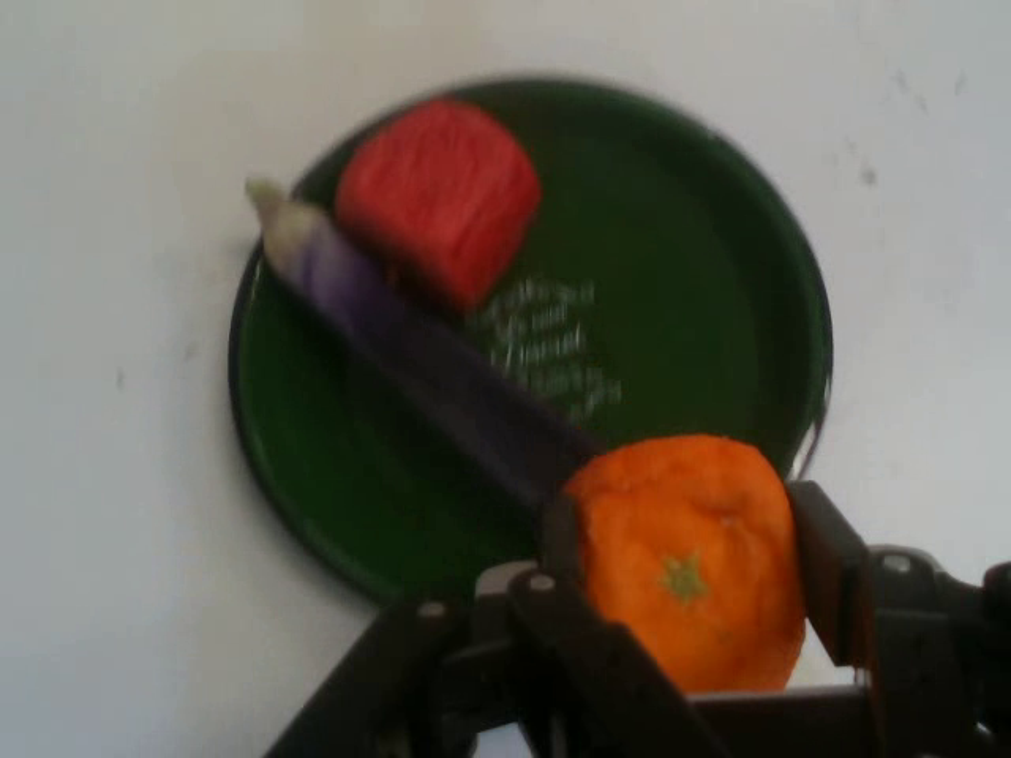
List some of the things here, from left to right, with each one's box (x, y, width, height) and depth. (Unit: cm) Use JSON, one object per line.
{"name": "green plate", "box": [229, 79, 602, 521], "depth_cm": 38.3}
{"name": "purple eggplant", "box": [246, 180, 356, 330], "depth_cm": 33.2}

